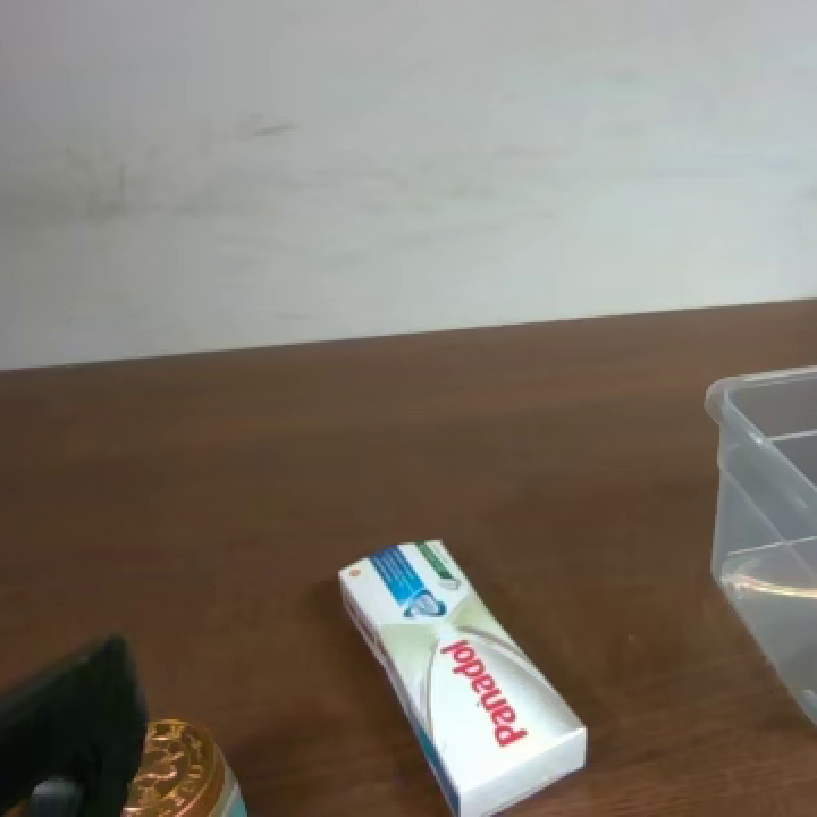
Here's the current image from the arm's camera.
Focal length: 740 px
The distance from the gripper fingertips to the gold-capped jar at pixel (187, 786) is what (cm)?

Approximately 16 centimetres.

